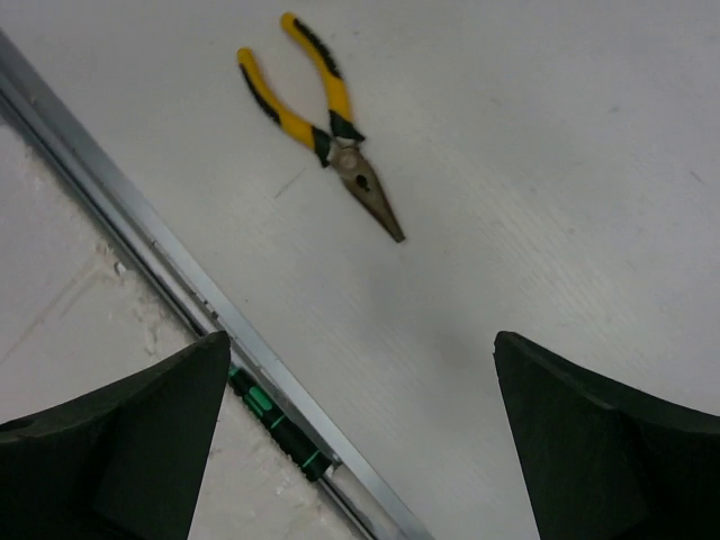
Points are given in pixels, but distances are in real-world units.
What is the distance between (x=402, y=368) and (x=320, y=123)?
0.17 metres

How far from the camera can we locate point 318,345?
0.30 meters

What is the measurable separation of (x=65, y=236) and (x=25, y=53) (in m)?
0.14

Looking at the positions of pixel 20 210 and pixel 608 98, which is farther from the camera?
pixel 20 210

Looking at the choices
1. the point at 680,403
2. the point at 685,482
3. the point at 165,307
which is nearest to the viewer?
the point at 685,482

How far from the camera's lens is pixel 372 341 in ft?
0.96

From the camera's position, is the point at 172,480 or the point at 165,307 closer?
the point at 172,480

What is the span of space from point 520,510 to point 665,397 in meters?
0.11

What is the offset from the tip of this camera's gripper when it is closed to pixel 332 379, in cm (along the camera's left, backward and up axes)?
(2.0, -14.8, -4.8)

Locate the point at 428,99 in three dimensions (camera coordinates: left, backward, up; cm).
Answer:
(-4.0, -28.2, 11.1)

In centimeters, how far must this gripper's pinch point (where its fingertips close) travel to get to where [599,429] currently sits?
8.1

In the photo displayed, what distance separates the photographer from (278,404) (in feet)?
1.01

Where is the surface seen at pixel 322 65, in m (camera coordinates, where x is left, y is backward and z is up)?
(0.028, -0.281, 0.132)

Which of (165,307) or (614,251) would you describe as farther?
(165,307)

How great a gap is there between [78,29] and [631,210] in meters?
0.40

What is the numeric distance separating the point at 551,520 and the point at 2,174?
409 mm

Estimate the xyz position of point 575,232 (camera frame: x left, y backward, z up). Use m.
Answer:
(-0.128, -0.270, 0.025)

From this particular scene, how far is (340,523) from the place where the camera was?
0.962ft

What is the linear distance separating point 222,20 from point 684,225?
0.33 m

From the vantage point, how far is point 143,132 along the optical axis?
315 mm

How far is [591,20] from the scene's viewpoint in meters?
0.27

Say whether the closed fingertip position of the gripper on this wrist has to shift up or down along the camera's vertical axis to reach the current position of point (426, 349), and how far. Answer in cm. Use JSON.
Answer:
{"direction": "down", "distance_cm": 2.6}

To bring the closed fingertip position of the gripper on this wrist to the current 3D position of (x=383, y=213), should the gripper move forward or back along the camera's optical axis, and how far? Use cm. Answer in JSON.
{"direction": "forward", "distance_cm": 13.1}

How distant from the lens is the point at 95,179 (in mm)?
323

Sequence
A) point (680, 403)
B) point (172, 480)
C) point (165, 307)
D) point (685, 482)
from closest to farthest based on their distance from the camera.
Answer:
point (685, 482) → point (172, 480) → point (680, 403) → point (165, 307)

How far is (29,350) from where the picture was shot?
32.7 cm

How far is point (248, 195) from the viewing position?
30.3 centimetres
